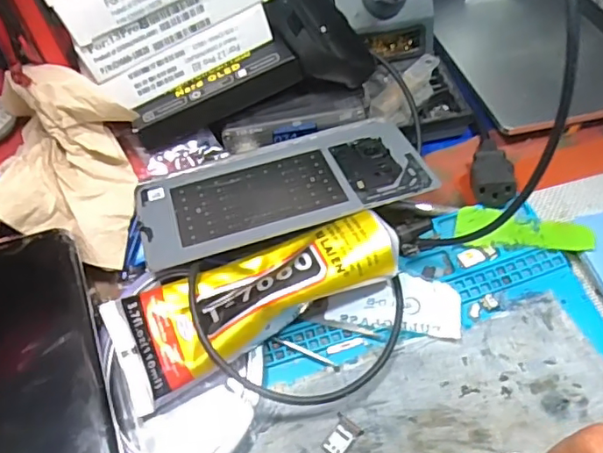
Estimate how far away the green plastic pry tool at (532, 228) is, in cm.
31.3
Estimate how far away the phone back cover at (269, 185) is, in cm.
31.6
